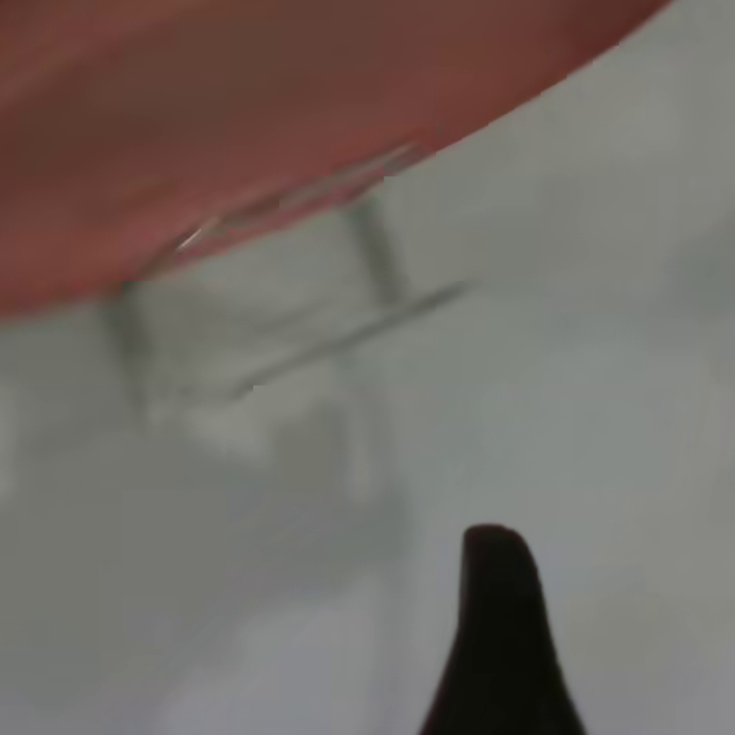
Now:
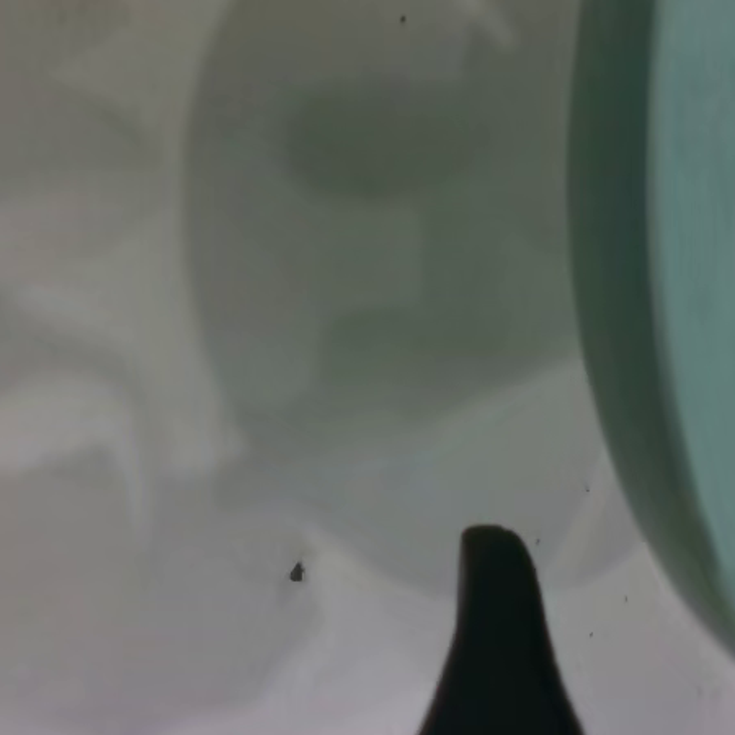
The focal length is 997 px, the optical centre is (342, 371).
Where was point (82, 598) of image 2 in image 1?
[637, 266]
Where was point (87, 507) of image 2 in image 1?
[633, 210]
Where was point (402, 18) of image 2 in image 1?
out of view
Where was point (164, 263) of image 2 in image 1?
[662, 48]
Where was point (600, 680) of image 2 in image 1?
out of view
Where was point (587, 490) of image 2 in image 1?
out of view
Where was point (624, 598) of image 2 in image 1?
out of view
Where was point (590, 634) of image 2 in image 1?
out of view
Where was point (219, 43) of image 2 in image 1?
out of view
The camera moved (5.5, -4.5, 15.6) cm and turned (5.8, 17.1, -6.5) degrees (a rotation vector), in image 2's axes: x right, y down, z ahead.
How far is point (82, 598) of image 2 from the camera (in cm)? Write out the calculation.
In image 1: (637, 266)
Lens distortion: small
Without the rotation = (637, 266) rotated by (-5.8, -17.1, 6.5) degrees = (335, 386)
Disparity in x = 335 − 82 = 253 px
Pixels from centre = 335 − 342 = -7 px
Depth = (focal length × move right − pixels from centre × move ahead) / disparity = (997 × 5.5 − (-7) × 15.6) / 253 = (5483.5 − (-109.2)) / 253 = 5592.7 / 253 = 22.1 cm
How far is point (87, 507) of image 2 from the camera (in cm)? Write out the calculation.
In image 1: (633, 210)
Lens distortion: small
Without the rotation = (633, 210) rotated by (-5.8, -17.1, 6.5) degrees = (336, 333)
Disparity in x = 336 − 87 = 249 px
Pixels from centre = 336 − 342 = -6 px
Depth = (focal length × move right − pixels from centre × move ahead) / disparity = (997 × 5.5 − (-6) × 15.6) / 249 = (5483.5 − (-93.6)) / 249 = 5577.1 / 249 = 22.4 cm
